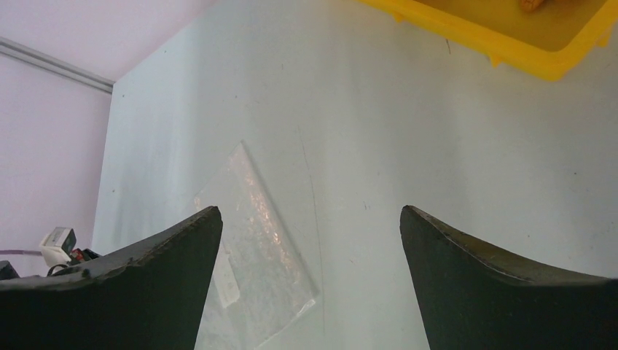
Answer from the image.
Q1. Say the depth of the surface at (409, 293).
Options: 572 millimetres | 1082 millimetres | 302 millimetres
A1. 302 millimetres

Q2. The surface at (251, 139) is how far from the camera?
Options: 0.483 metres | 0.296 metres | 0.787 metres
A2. 0.483 metres

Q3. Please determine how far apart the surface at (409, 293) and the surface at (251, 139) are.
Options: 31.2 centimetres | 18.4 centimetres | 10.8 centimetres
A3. 31.2 centimetres

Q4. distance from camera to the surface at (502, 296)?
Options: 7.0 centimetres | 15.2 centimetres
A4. 7.0 centimetres

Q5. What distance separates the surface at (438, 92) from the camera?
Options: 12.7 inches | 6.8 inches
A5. 12.7 inches

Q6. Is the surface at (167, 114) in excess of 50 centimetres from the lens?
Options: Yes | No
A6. Yes

